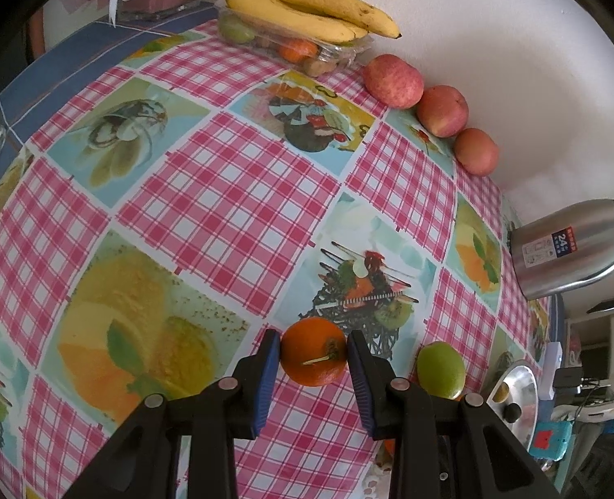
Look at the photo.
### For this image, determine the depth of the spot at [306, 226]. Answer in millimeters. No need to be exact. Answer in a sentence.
I'd estimate 181 mm.

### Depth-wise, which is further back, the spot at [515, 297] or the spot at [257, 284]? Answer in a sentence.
The spot at [515, 297] sits farther back.

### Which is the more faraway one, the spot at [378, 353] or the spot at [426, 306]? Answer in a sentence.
The farther one is the spot at [426, 306].

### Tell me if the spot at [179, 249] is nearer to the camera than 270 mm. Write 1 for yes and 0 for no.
1

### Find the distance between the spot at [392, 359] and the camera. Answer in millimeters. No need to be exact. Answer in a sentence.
It's 173 mm away.

